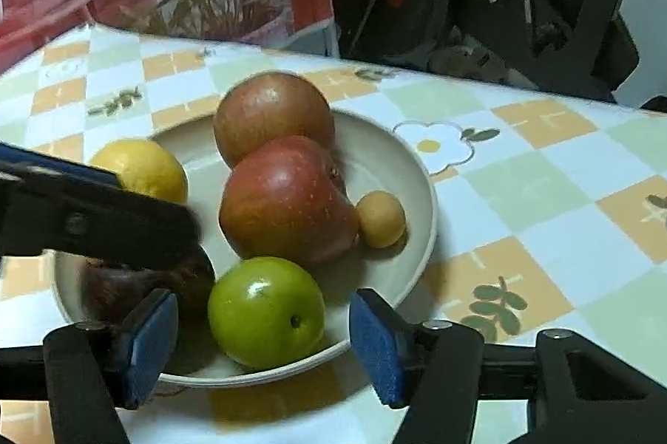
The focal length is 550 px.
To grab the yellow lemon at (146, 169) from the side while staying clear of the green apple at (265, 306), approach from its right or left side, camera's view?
Left
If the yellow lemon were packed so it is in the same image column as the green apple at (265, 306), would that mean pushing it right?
Yes
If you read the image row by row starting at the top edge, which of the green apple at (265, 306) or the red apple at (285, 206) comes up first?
The red apple
